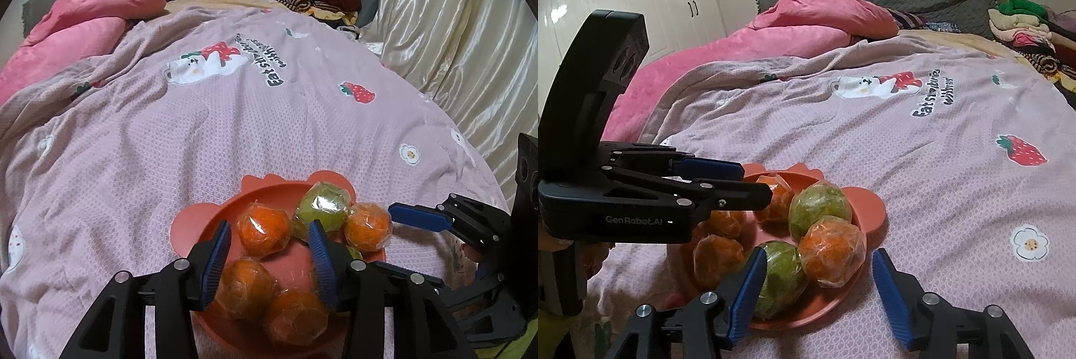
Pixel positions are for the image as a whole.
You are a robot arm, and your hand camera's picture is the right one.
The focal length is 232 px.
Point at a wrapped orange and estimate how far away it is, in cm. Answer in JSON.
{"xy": [833, 251], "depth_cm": 11.9}
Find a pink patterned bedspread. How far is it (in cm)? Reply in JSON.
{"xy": [954, 173], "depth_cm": 18.0}
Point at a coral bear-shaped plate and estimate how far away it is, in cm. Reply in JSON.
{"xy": [871, 207], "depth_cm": 16.3}
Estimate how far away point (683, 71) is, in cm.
38.6
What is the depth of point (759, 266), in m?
0.103
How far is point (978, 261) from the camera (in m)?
0.121
